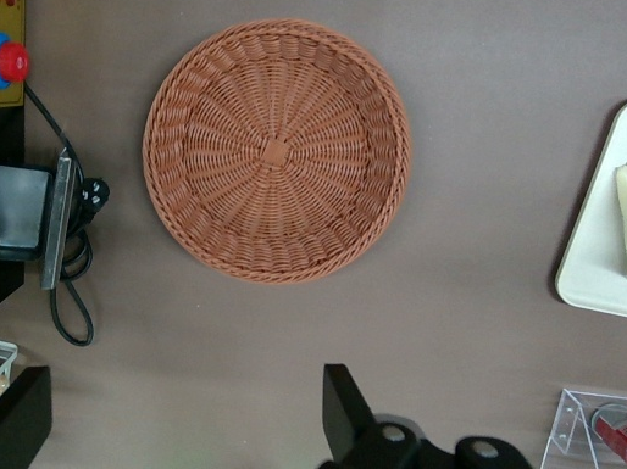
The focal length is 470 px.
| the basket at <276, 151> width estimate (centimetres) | 29.0 |
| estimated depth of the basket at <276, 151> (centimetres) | 55.0 |
